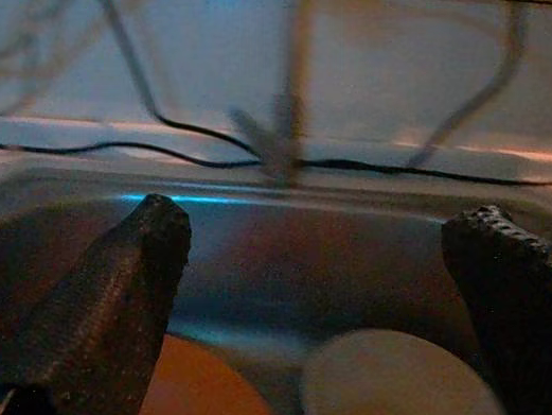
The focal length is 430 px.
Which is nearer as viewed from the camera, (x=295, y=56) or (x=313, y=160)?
(x=295, y=56)

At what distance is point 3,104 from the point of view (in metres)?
0.460

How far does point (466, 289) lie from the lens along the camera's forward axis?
0.092 meters

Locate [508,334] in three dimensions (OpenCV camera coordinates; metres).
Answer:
(0.042, 0.023, 0.075)

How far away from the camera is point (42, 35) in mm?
420

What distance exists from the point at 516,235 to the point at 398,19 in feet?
1.287

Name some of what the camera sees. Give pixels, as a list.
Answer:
- white plate (403, 391)

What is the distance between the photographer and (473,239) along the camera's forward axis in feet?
0.291

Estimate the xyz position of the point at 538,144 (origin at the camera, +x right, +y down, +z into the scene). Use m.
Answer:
(0.303, -0.072, 0.473)

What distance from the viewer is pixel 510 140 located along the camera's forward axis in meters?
0.472

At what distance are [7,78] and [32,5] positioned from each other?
0.275ft

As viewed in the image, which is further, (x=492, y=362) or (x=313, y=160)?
(x=313, y=160)

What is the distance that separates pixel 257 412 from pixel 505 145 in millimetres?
387

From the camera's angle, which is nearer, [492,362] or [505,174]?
[492,362]

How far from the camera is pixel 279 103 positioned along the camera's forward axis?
0.412 meters

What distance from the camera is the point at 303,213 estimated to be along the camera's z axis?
0.402 metres

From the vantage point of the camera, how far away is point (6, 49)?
1.396 ft

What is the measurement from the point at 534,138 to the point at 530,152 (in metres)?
0.016
